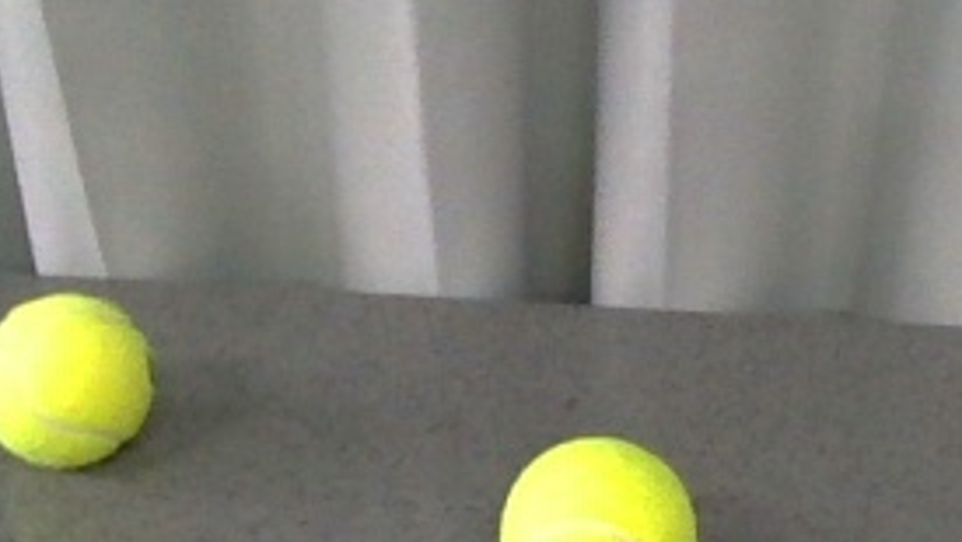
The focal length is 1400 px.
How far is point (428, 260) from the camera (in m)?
0.68
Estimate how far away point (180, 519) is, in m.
0.54
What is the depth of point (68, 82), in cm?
63.1
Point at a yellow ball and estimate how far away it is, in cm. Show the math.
Location: (599, 522)
Edges: (501, 536), (694, 536)
Size in pixels = 694 − 501 = 193 px
Actual size ≈ 6.5 cm
Distance from the camera = focal length × actual size ÷ size in pixels = 1400 × 6.5 ÷ 193 = 47.2 cm
